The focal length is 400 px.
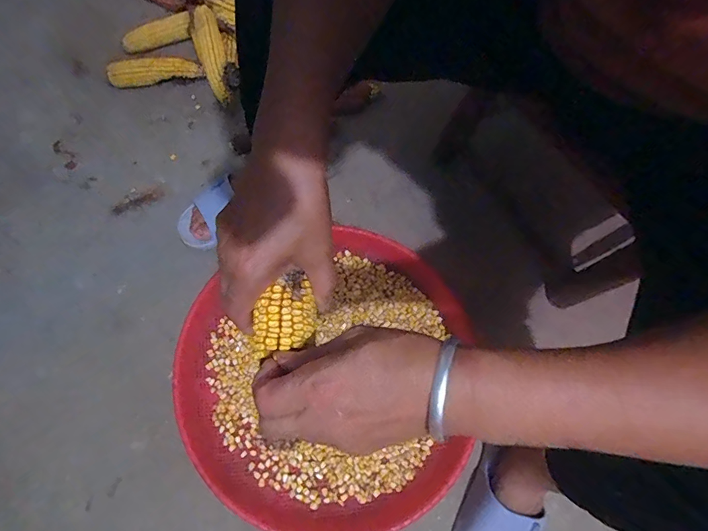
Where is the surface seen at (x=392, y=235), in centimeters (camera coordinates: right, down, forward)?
(7.1, -5.8, 78.9)

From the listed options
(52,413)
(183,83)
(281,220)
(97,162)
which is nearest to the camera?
(281,220)

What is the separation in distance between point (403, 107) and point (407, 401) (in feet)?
2.091

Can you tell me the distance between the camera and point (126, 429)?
61.0 centimetres

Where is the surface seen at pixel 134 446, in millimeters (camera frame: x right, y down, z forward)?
(-349, 287, 599)

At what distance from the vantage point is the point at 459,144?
0.787 meters

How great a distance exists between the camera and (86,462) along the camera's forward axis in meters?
0.585

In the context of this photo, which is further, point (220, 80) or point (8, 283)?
point (220, 80)

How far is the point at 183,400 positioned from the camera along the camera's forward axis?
58.4cm

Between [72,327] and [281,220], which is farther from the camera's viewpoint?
[72,327]

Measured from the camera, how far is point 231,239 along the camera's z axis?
27.2cm

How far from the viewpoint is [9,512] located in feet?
1.777

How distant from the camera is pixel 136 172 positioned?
2.467 feet

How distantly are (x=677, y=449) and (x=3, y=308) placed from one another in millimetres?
858

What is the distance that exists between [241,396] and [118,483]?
0.726ft

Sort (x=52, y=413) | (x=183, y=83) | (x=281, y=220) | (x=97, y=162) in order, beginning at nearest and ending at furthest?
1. (x=281, y=220)
2. (x=52, y=413)
3. (x=97, y=162)
4. (x=183, y=83)

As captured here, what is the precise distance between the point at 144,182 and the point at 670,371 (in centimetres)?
80.3

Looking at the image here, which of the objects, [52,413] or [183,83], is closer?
[52,413]

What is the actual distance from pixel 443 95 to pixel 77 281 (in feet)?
2.418

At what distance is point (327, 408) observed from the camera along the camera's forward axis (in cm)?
23.8

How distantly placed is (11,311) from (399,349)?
71.8 cm

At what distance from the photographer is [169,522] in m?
0.568

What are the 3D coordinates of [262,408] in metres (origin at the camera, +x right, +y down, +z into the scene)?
(-0.059, 0.091, 0.250)
